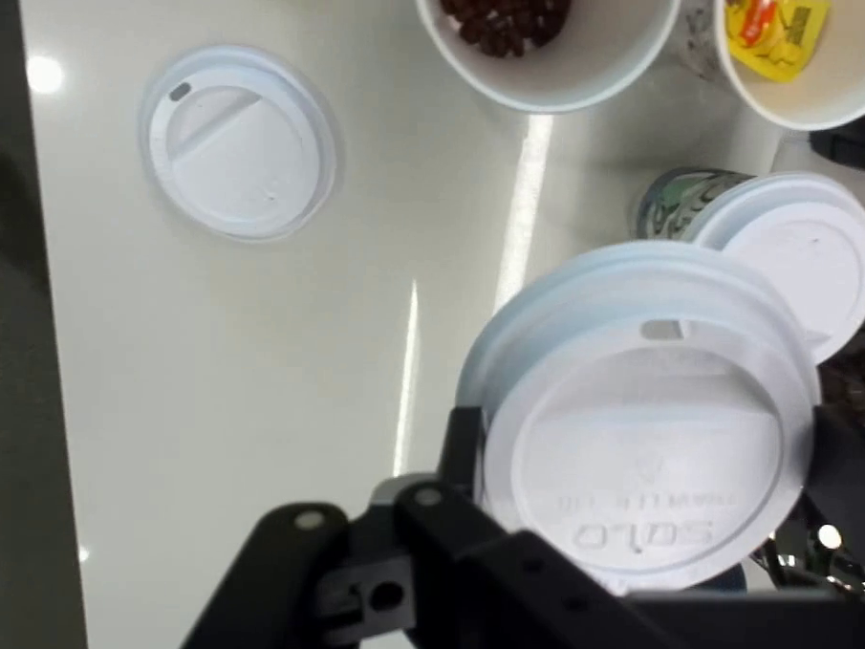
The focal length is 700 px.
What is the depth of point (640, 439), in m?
0.157
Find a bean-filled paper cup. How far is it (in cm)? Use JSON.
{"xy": [596, 56], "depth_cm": 27.1}
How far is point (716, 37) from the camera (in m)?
0.253
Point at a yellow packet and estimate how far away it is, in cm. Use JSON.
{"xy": [789, 39], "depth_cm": 32.8}
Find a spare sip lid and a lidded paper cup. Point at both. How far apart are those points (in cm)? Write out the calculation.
Spare sip lid: at (239, 148), depth ≈ 32.5 cm
Lidded paper cup: at (807, 254), depth ≈ 29.0 cm
Gap in the image plane ≈ 25.5 cm
Depth gap = 32.5 - 29.0 = 3.5 cm
Straight-line distance = sqrt(gap in the image plane^2 + depth gap^2) = sqrt(25.5^2 + 3.5^2) = 25.7 cm
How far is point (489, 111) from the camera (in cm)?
36.1
